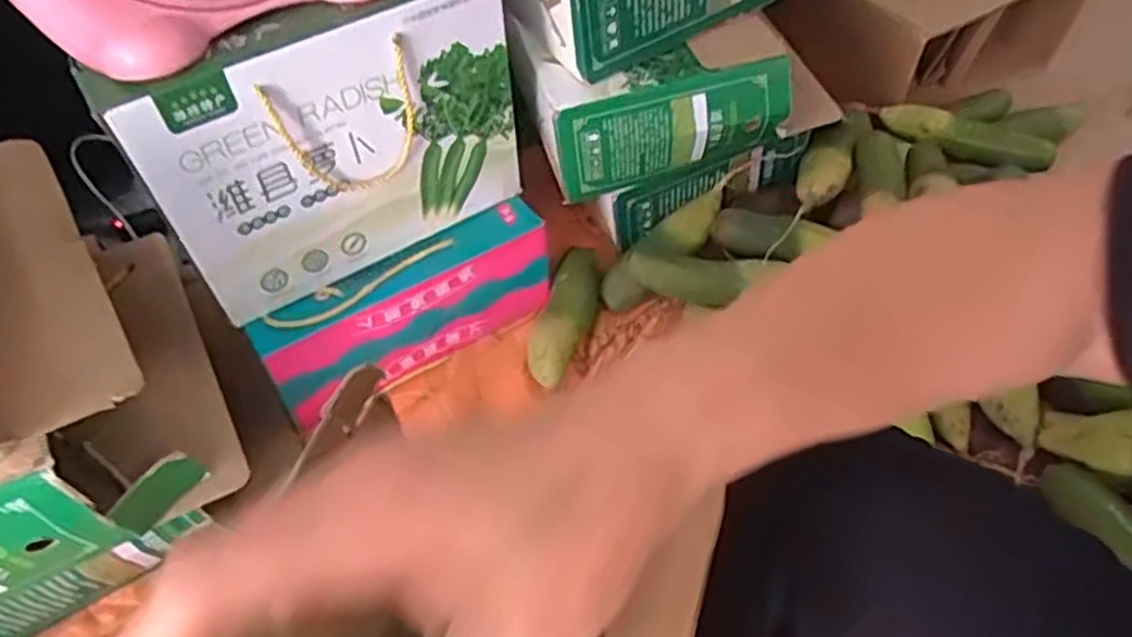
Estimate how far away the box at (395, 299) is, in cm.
85.3
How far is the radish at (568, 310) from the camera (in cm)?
89.7
